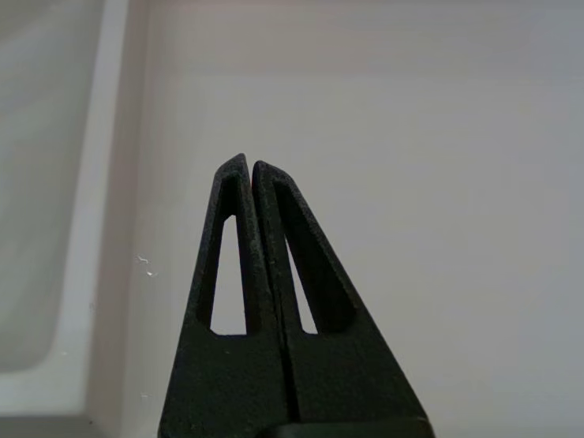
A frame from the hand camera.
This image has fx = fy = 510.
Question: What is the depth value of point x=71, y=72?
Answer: Depth: 33 centimeters.

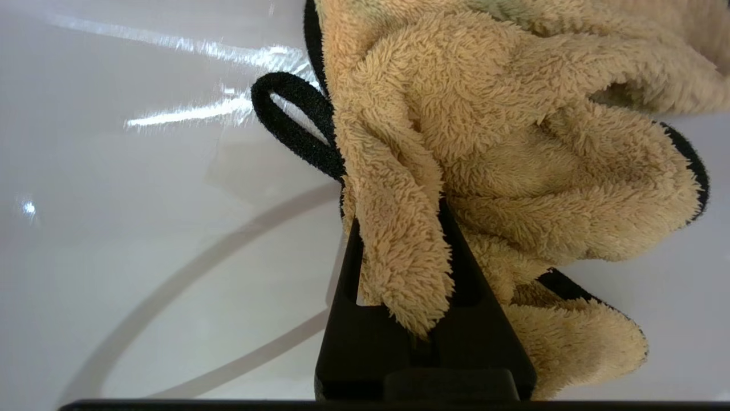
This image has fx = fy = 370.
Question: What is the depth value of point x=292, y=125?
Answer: Depth: 13 centimeters.

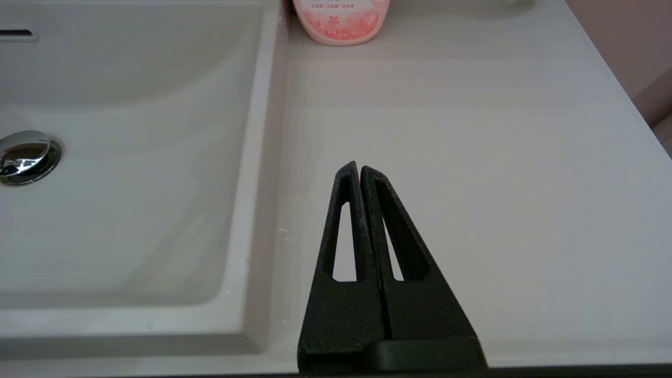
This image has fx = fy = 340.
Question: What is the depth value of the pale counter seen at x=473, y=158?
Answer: Depth: 32 centimeters.

